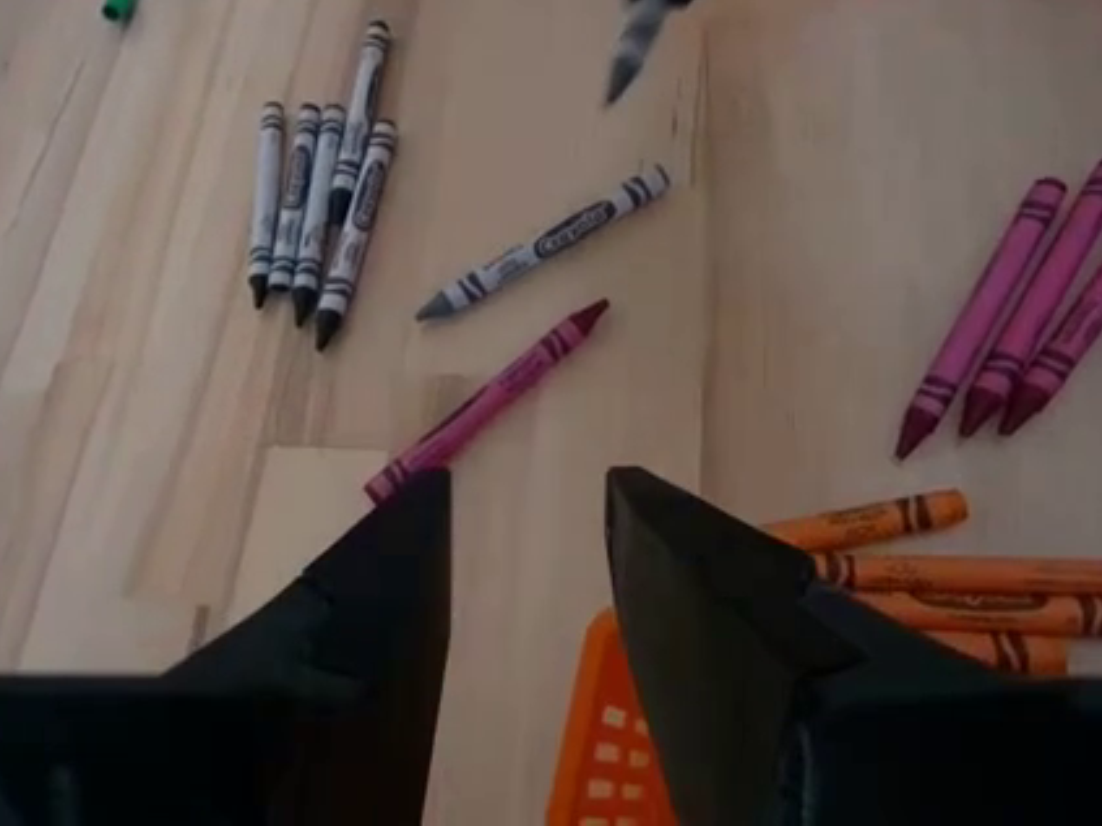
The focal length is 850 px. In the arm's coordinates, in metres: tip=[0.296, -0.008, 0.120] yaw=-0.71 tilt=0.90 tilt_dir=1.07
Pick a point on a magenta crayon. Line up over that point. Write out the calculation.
Magenta crayon: at (1038, 212)
Spot straight below the gripper: (632, 677)
Error right in the image ≈ 0.122 m
Error up in the image ≈ 0.113 m
Image right, in the arm's axes = (cos(yaw), sin(yaw)) = (cos(-0.71), sin(-0.71)) = (0.758, -0.652)
Image up, in the arm's axes = (-sin(yaw), cos(yaw)) = (0.652, 0.758)
Move = error right · image right + error up · image up = 0.122 · (0.758, -0.652) + 0.113 · (0.652, 0.758) = (0.166, 0.006) m
New position = tip + move = (0.296, -0.008) + (0.166, 0.006) = (0.462, -0.002) m
Distance to move = √(0.166² + 0.006²) = 0.166 m
Lined up already (within 0.02 m)? 0.166 ≥ 0.02, so no
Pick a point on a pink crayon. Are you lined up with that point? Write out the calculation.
Pink crayon: at (498, 394)
Spot straight below the gripper: (632, 677)
Error right in the image ≈ -0.031 m
Error up in the image ≈ 0.080 m
Image right, in the arm's axes = (cos(yaw), sin(yaw)) = (cos(-0.71), sin(-0.71)) = (0.758, -0.652)
Image up, in the arm's axes = (-sin(yaw), cos(yaw)) = (0.652, 0.758)
Move = error right · image right + error up · image up = -0.031 · (0.758, -0.652) + 0.080 · (0.652, 0.758) = (0.029, 0.081) m
New position = tip + move = (0.296, -0.008) + (0.029, 0.081) = (0.325, 0.073) m
Distance to move = √(0.029² + 0.081²) = 0.086 m
Lined up (within 0.02 m)? 0.086 ≥ 0.02, so no
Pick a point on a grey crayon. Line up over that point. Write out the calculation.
Grey crayon: at (644, 188)
Spot straight below the gripper: (632, 677)
Error right in the image ≈ 0.019 m
Error up in the image ≈ 0.144 m
Image right, in the arm's axes = (cos(yaw), sin(yaw)) = (cos(-0.71), sin(-0.71)) = (0.758, -0.652)
Image up, in the arm's axes = (-sin(yaw), cos(yaw)) = (0.652, 0.758)
Move = error right · image right + error up · image up = 0.019 · (0.758, -0.652) + 0.144 · (0.652, 0.758) = (0.108, 0.097) m
New position = tip + move = (0.296, -0.008) + (0.108, 0.097) = (0.404, 0.089) m
Distance to move = √(0.108² + 0.097²) = 0.145 m
Lined up already (within 0.02 m)? 0.145 ≥ 0.02, so no
